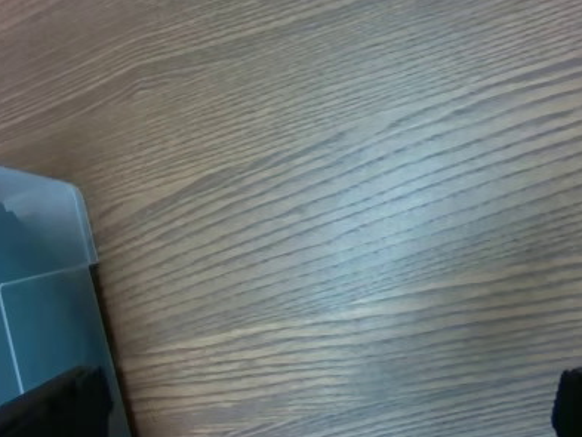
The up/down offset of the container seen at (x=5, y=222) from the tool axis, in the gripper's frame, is 0.061 m down.
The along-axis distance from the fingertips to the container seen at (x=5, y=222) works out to 0.204 m.
